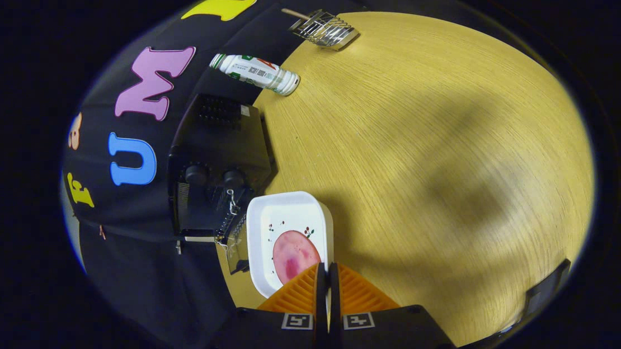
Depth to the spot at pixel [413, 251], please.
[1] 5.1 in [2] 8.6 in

[1]

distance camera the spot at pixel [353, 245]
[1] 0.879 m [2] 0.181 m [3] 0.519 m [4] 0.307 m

[2]

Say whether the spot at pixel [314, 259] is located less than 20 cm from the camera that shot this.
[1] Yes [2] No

[1]

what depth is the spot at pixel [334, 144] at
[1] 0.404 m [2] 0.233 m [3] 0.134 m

[2]

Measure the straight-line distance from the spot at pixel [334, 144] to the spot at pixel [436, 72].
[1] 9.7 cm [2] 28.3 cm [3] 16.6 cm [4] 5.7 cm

[3]

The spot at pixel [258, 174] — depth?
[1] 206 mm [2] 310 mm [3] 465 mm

[2]

